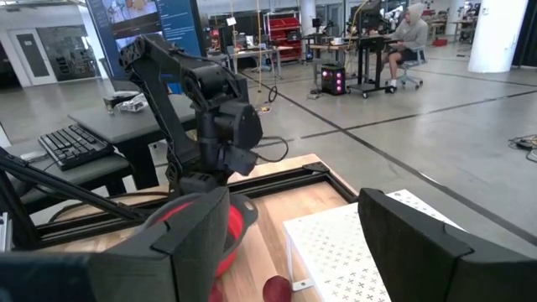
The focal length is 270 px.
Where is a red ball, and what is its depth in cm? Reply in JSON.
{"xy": [278, 288], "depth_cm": 41.8}
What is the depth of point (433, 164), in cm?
247.0
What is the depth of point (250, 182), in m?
0.763
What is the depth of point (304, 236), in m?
0.377
